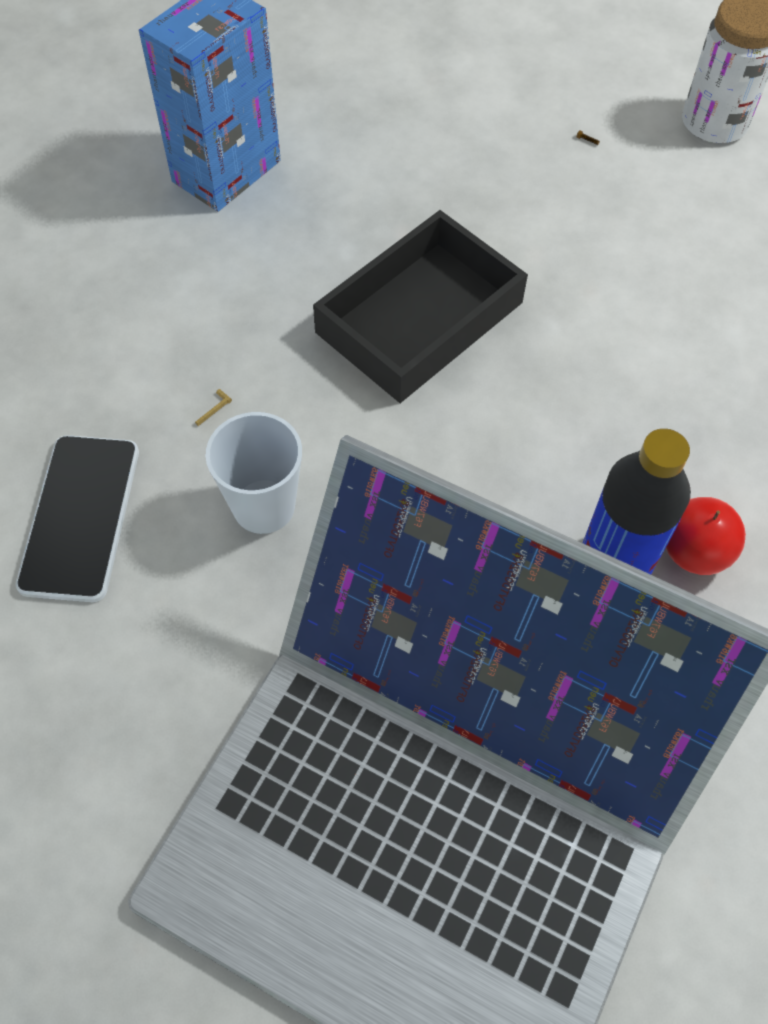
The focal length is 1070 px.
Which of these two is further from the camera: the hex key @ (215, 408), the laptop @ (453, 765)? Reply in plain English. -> Between the hex key @ (215, 408) and the laptop @ (453, 765), the greater distance from the camera belongs to the hex key.
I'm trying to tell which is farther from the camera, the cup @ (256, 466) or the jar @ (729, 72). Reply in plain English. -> Between the cup @ (256, 466) and the jar @ (729, 72), the one lying at greater depth is the jar.
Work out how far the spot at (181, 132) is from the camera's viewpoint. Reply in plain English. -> From where the picture was taken, the spot at (181, 132) is about 37.5 in away.
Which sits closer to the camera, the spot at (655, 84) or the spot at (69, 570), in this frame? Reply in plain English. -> Between the spot at (655, 84) and the spot at (69, 570), the one closer to the camera is the spot at (69, 570).
